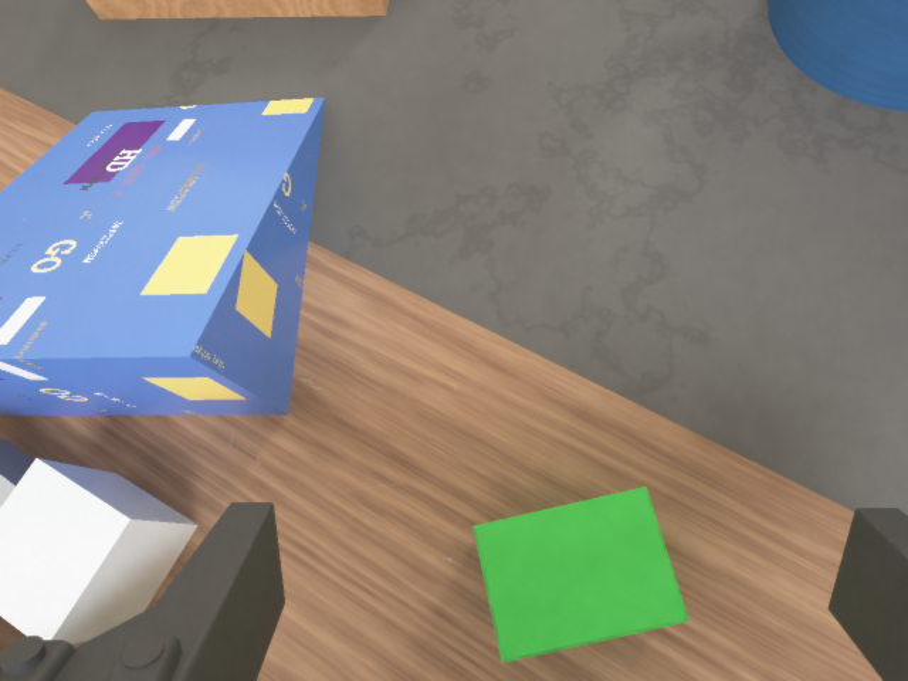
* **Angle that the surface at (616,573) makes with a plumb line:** 90 degrees
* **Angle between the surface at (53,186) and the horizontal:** 25 degrees
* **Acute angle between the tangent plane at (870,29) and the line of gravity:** 0 degrees
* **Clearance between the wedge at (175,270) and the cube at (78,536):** 19 millimetres
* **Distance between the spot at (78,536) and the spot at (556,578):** 118 millimetres
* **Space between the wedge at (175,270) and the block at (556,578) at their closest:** 69 millimetres
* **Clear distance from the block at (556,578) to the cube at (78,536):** 85 millimetres
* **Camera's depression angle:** 69 degrees
